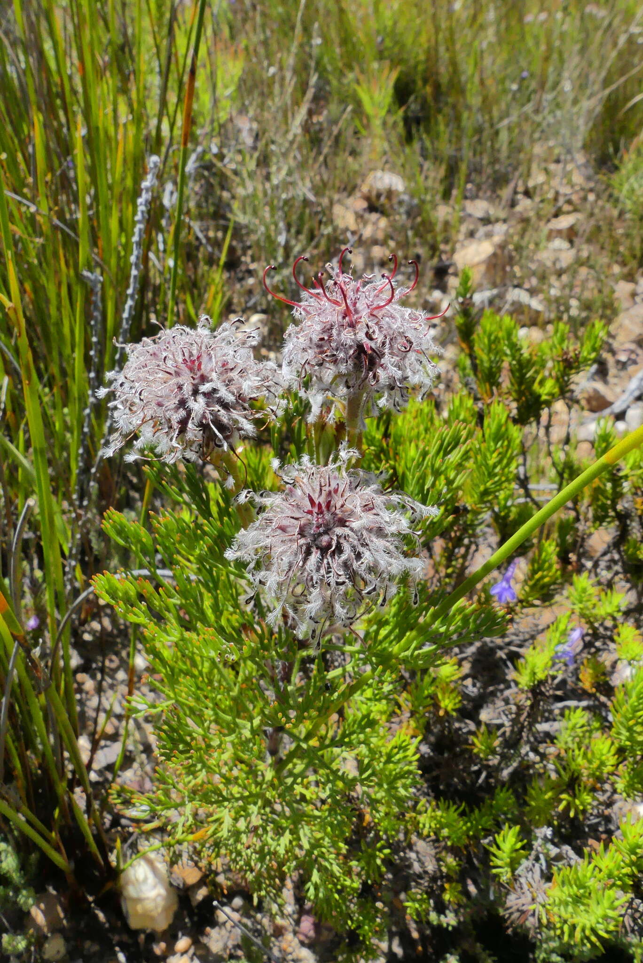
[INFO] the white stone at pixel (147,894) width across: 21 mm
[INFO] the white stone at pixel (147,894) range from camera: 313 mm
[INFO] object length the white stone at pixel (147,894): 30 mm
